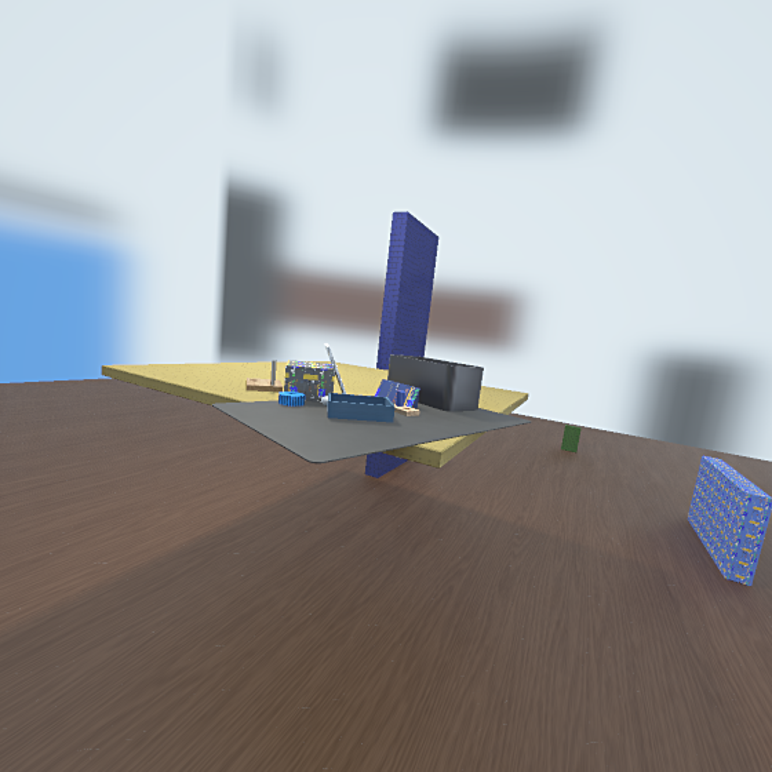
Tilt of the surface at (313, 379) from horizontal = 90°
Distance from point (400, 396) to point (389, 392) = 13 centimeters
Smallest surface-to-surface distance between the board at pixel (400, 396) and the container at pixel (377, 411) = 2 centimeters
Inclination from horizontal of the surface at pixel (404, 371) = 90°
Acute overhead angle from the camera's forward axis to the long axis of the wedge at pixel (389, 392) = 41°
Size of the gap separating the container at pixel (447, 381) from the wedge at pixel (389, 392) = 5 centimeters
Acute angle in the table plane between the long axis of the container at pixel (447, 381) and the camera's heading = 38°
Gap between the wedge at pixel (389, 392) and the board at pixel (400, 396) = 3 centimeters
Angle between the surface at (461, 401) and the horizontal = 90°
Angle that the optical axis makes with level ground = 8°
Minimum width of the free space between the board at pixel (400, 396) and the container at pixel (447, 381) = 10 centimeters
